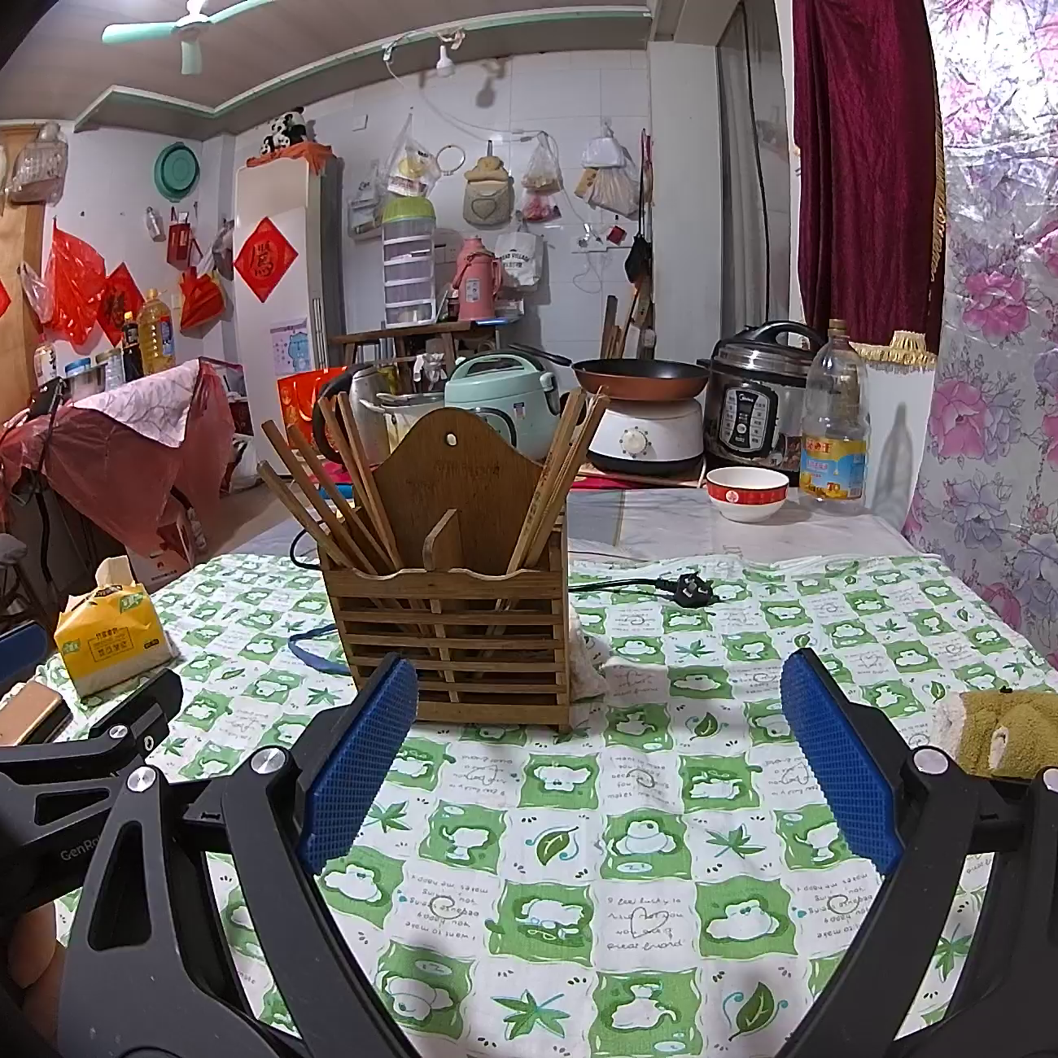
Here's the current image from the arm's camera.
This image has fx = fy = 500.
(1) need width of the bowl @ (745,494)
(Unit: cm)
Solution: 11.0 cm
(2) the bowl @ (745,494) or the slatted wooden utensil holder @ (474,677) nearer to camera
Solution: the slatted wooden utensil holder
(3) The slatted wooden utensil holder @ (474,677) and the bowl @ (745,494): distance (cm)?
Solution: 47.7 cm
